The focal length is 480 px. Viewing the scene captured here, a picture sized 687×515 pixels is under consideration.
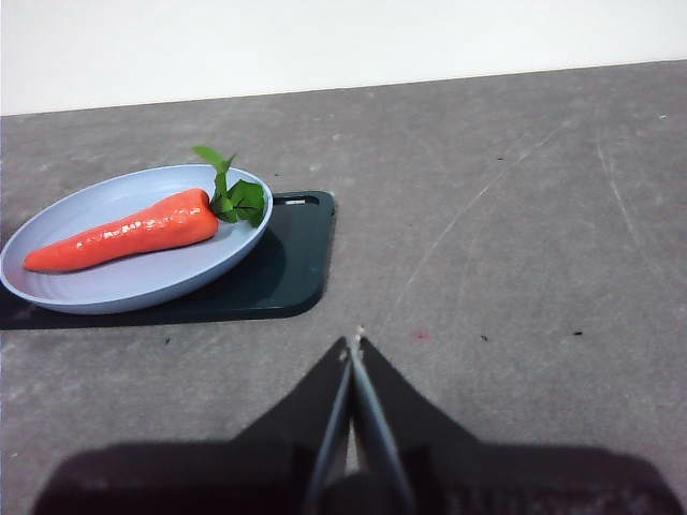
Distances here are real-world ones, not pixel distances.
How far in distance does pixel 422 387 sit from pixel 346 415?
0.516 feet

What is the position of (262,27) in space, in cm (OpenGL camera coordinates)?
(-12.6, 32.3, -68.5)

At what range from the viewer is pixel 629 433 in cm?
22.6

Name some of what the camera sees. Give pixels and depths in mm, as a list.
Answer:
- plate (130,281): 350 mm

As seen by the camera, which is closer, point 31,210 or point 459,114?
point 31,210

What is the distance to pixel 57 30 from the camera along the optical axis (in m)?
0.70

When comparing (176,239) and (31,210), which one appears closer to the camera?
(176,239)

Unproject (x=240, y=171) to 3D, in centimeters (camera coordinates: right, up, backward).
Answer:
(-9.2, 7.0, -40.1)

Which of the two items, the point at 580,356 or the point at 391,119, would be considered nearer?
the point at 580,356

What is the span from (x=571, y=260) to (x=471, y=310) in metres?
0.09

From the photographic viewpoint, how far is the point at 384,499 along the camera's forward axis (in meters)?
0.09

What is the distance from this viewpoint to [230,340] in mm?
304

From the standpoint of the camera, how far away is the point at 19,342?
32.1 centimetres

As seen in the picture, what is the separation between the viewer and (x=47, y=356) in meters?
0.31

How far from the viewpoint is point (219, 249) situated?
1.223 ft

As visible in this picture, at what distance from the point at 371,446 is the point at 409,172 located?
397 millimetres

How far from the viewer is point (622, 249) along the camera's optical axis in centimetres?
33.9
